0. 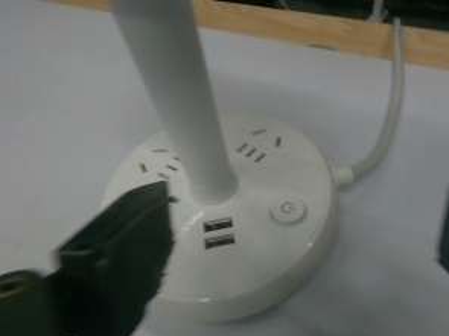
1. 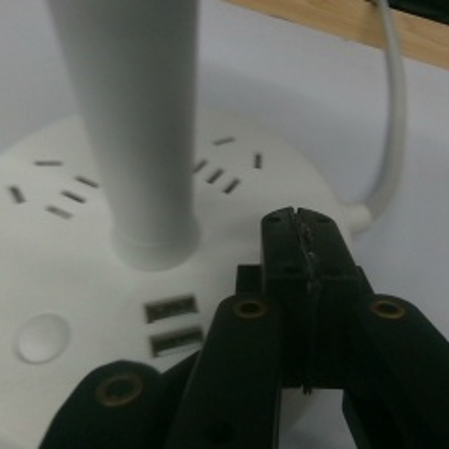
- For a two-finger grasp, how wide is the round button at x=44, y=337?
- 12 millimeters
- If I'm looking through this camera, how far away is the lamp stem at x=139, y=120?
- 72 millimeters
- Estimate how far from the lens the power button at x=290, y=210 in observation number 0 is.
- 153 millimeters
